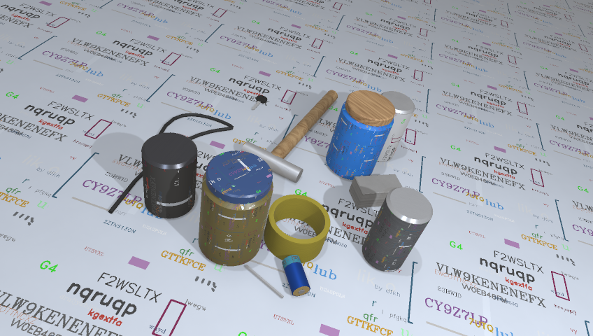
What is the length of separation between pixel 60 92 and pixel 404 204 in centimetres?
64.3

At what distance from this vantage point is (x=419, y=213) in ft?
1.936

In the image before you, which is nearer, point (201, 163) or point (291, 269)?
point (291, 269)

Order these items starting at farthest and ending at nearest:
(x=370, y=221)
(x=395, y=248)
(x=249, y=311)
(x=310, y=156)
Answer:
(x=310, y=156) → (x=370, y=221) → (x=395, y=248) → (x=249, y=311)

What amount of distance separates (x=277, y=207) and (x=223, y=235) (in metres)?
0.118

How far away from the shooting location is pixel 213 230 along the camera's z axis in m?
0.566

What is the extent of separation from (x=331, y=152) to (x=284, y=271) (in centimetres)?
24.9

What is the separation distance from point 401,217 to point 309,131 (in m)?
0.337

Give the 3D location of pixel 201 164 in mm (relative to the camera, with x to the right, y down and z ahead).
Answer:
(-161, -7, 749)

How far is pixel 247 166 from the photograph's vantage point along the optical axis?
559 mm

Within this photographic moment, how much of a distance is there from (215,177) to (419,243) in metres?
0.364

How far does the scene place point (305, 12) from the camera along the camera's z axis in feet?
4.138

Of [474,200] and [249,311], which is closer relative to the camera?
[249,311]

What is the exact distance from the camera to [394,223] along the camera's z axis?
1.942 ft

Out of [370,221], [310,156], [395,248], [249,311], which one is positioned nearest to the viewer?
[249,311]

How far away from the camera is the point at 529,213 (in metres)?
0.822

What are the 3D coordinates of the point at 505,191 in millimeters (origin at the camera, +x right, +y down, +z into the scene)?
(403, 45, 855)

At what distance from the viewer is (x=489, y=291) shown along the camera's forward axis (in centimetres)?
67.4

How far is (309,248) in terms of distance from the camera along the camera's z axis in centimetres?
62.2

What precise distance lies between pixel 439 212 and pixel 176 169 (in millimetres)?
457

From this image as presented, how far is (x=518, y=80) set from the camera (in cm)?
121.2

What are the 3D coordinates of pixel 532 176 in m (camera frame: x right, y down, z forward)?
(0.482, 0.018, 0.905)
